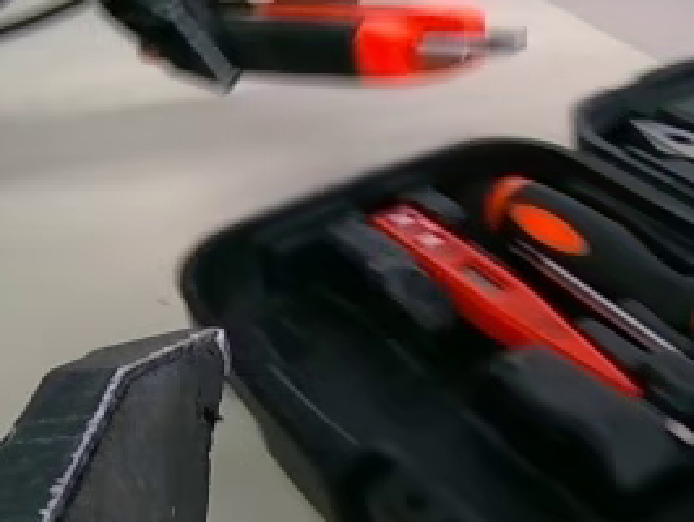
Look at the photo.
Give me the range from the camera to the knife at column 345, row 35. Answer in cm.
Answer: 27.1 centimetres.
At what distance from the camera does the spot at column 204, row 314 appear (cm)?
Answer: 26.7 centimetres.
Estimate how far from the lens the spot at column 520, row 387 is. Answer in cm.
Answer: 23.8 centimetres.
